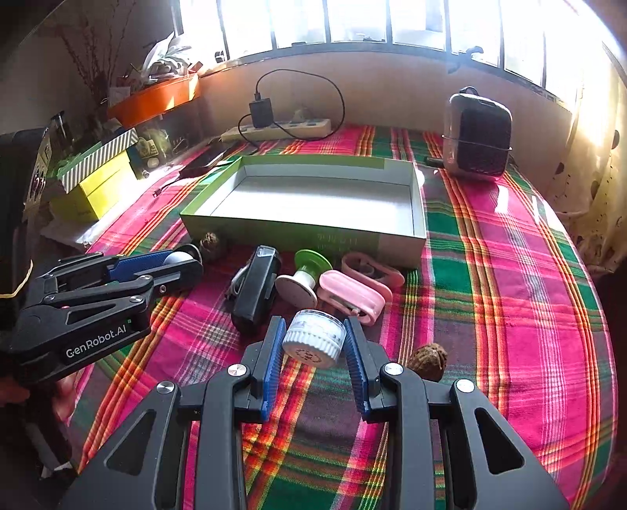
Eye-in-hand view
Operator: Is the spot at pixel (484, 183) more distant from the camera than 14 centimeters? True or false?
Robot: true
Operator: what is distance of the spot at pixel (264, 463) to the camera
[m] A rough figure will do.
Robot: approximately 0.10 meters
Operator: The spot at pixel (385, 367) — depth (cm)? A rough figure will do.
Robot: approximately 8 centimeters
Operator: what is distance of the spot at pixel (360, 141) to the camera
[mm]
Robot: approximately 421 millimeters
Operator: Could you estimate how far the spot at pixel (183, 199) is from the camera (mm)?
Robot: approximately 333 millimeters
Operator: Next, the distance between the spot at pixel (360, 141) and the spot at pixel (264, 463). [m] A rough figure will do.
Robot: approximately 0.49 meters
